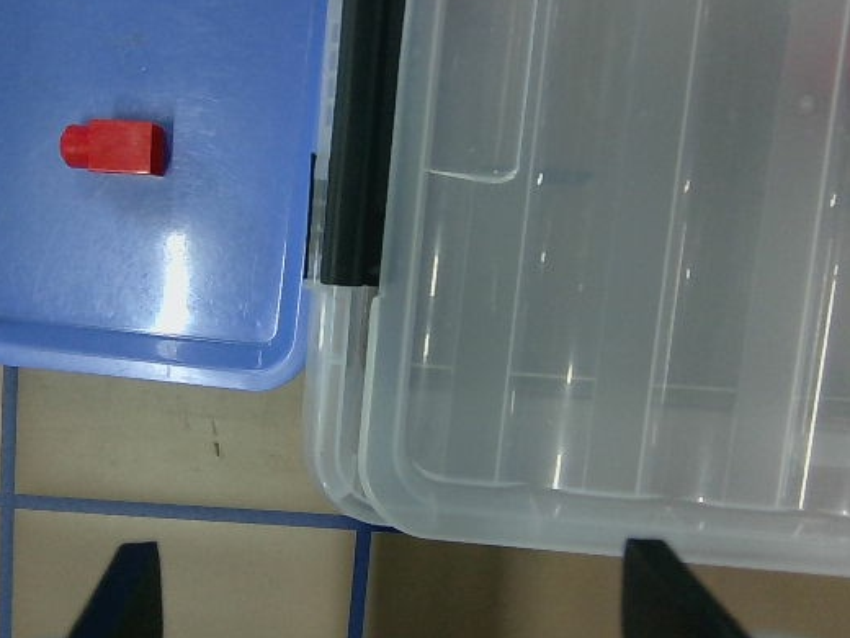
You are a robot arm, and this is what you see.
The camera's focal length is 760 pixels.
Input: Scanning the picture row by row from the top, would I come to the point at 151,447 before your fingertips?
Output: Yes.
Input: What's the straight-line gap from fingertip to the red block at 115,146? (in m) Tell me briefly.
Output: Something like 0.357 m.
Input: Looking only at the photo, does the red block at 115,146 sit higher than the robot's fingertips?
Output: Yes.
